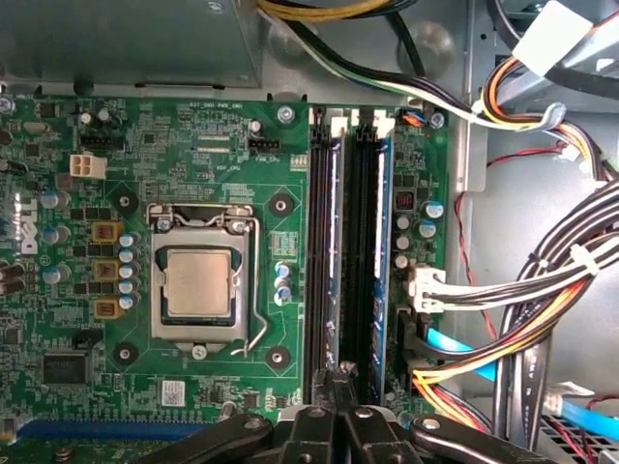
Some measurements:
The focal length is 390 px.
How much does the CPU socket seen at x=203, y=251 measure along its longest side in mm? Just the number.
71
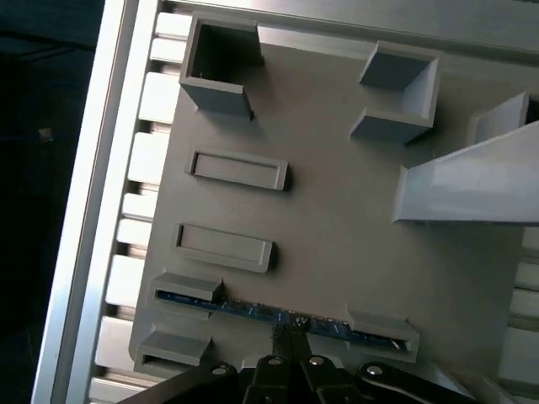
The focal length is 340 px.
How much does the low grey bracket seen at x=253, y=170 measure along its longest side in mm? Just the number.
56
